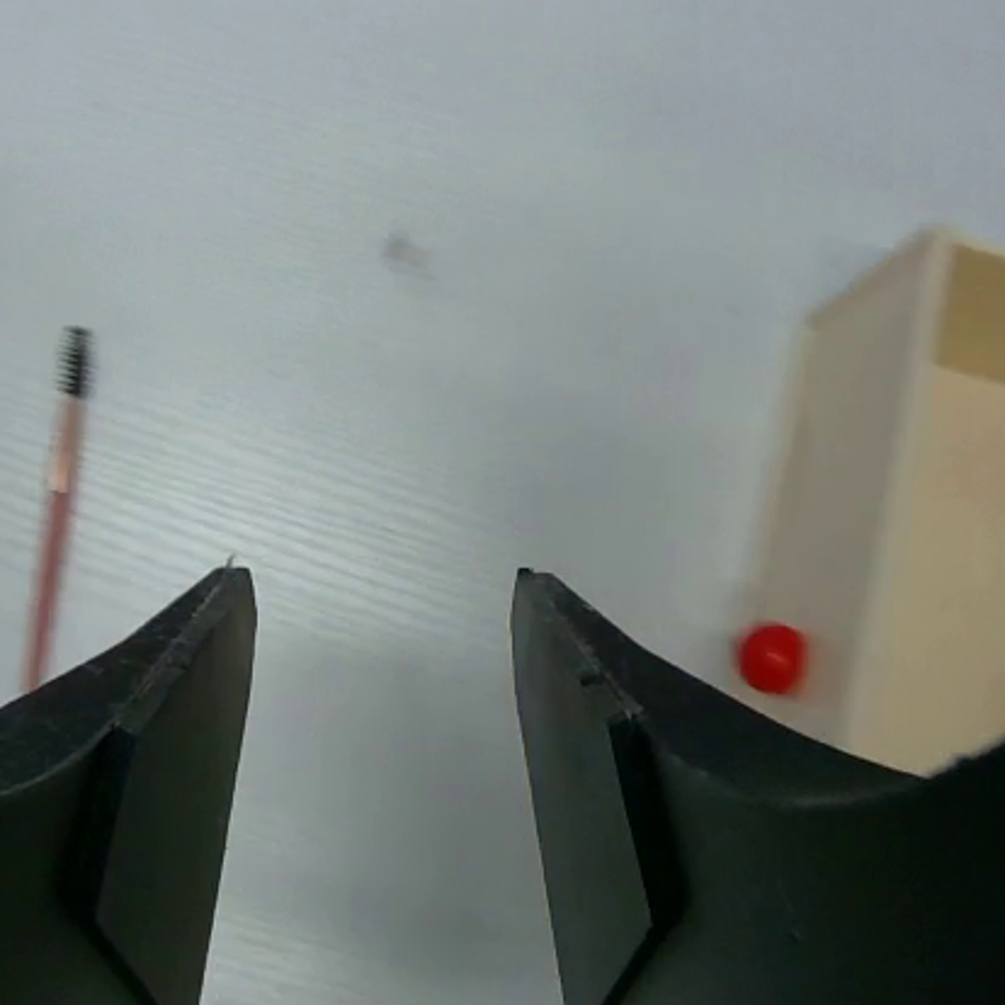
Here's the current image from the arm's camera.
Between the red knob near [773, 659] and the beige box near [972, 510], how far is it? About 10.4 cm
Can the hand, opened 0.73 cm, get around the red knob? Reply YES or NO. NO
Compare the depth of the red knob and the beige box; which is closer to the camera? The red knob
